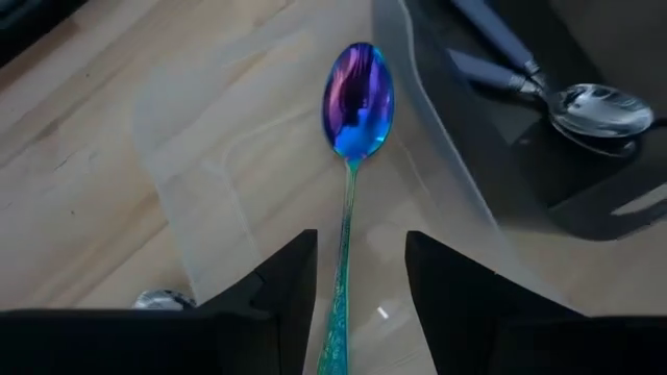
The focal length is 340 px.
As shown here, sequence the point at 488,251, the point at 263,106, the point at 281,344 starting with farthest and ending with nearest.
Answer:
the point at 263,106, the point at 488,251, the point at 281,344

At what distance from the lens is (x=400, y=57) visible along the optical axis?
0.752 feet

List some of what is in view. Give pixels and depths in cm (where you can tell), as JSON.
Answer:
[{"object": "matt dark grey tray", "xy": [584, 178], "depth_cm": 21.0}, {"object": "glossy iridescent purple-blue metal spoon", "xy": [357, 93], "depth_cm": 18.6}, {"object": "smooth clear plastic tray", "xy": [208, 198]}]

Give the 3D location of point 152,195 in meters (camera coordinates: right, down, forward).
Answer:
(-0.120, 0.003, 0.220)

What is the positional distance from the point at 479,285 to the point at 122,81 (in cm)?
26.3

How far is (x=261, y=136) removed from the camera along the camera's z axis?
224 millimetres

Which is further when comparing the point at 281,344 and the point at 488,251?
the point at 488,251

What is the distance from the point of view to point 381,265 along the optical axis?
0.681ft

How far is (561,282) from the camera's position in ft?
0.665

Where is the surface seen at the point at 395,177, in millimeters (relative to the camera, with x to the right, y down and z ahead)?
(38, -8, 216)

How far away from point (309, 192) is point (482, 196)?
0.359ft

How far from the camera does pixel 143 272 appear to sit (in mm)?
212

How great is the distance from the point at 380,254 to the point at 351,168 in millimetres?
56

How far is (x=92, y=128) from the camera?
23.0 cm

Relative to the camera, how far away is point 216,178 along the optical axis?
0.220m

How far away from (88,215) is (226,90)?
12.3cm

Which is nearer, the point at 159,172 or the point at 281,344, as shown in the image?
the point at 281,344

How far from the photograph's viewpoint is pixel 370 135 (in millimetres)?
191
